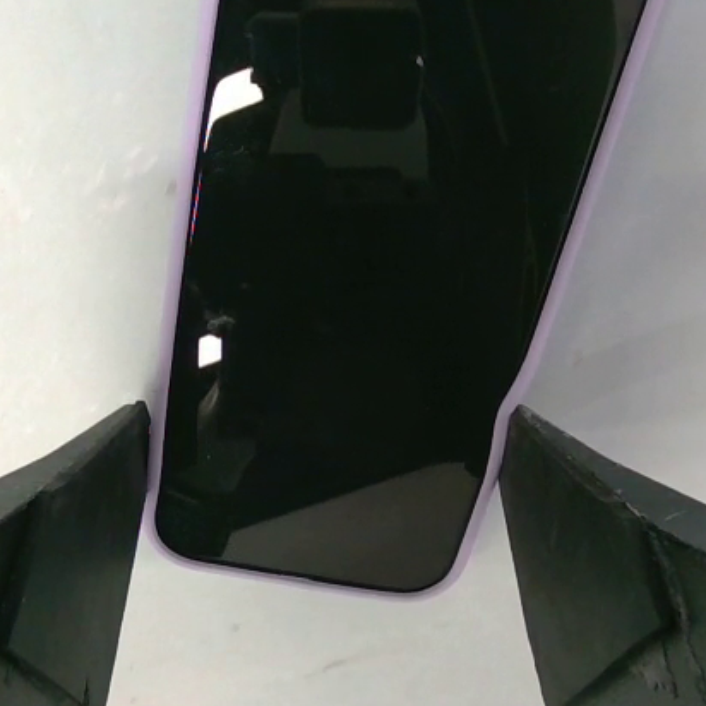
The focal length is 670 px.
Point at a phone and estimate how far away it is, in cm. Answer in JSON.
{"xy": [412, 84], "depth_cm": 11.9}
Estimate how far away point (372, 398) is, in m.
0.137
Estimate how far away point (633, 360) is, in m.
0.144
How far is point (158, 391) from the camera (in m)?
0.148
